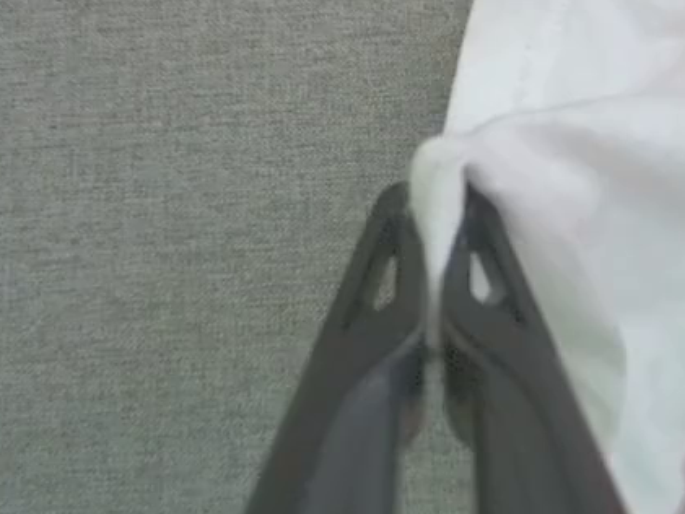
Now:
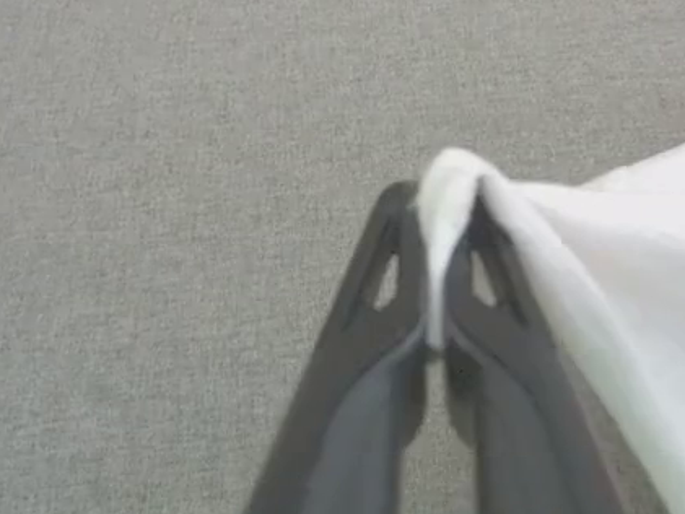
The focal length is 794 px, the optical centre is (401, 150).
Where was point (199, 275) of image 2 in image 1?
out of view
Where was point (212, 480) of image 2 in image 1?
out of view
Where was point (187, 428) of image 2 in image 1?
out of view
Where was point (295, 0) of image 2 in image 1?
out of view
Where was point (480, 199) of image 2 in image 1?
on the gripper
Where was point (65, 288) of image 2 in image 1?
out of view
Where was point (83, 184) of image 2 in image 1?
out of view
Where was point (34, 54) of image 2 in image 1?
out of view
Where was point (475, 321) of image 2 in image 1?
on the gripper
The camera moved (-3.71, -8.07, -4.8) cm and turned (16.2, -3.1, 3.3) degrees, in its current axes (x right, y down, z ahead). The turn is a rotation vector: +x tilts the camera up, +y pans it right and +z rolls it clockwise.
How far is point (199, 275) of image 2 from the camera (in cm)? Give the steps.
Match in image 1: out of view, so can't triangulate
Depth ≈ 28.5 cm
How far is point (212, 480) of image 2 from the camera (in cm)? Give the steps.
Match in image 1: out of view, so can't triangulate
Depth ≈ 24.3 cm
